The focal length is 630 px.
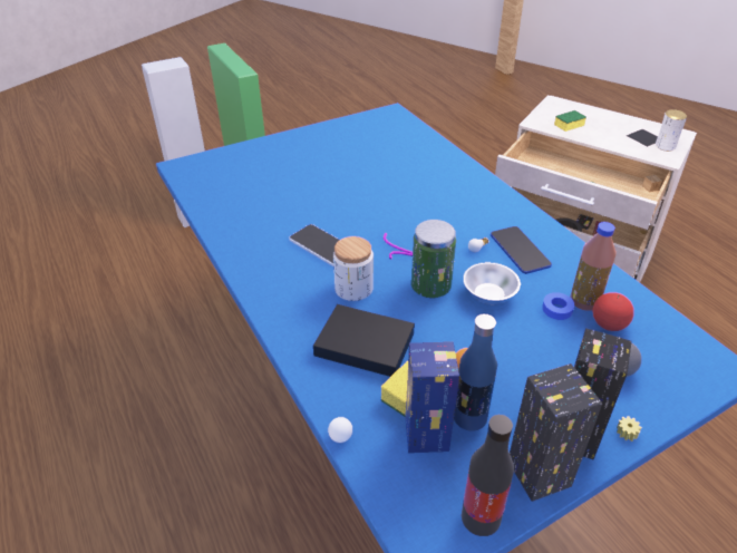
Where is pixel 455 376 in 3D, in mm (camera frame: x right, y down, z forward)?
(126, 145, 912)

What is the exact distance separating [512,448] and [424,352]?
21.8 centimetres

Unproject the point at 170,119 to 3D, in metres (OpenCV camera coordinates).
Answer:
(-0.737, -0.583, 2.357)

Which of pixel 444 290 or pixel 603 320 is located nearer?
pixel 603 320

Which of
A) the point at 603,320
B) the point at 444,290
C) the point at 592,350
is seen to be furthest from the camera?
the point at 444,290

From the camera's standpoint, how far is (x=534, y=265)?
1.381 meters

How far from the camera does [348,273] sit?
1256 millimetres

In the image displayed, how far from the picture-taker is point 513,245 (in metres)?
1.436

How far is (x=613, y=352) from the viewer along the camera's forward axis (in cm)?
91.0

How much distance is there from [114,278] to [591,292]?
6.014ft

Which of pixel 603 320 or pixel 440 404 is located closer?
pixel 440 404

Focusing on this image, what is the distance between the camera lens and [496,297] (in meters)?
1.311

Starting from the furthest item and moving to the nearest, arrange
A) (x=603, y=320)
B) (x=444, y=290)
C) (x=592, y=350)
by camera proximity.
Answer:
(x=444, y=290), (x=603, y=320), (x=592, y=350)

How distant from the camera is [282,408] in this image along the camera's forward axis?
1956mm

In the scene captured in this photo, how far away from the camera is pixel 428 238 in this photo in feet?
4.035

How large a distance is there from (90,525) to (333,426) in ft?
3.319

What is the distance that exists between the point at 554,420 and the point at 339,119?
1324 millimetres

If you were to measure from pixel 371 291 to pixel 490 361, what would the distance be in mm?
408

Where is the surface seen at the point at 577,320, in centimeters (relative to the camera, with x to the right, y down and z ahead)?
(42.4, 9.0, 126.3)

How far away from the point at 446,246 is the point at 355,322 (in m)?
0.233

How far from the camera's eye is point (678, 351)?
1196 mm

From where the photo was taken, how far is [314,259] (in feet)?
4.643
